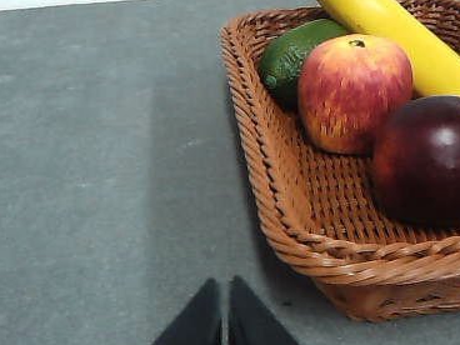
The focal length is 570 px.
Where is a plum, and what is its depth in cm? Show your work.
Position in the image: (438, 159)
Edges: (435, 96), (435, 228)
Size in the image = 228 - 96 = 132 px
Physical size ≈ 6.5 cm
Depth = focal length × physical size / size in the image = 570 × 6.5 / 132 = 28.1 cm
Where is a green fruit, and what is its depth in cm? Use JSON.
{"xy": [298, 58], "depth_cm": 38.3}
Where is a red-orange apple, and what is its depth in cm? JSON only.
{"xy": [354, 91], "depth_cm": 32.3}
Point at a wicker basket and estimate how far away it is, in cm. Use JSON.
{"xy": [316, 239], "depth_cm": 21.6}
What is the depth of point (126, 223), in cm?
33.2
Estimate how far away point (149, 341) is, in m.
0.258
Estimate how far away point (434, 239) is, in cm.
28.9
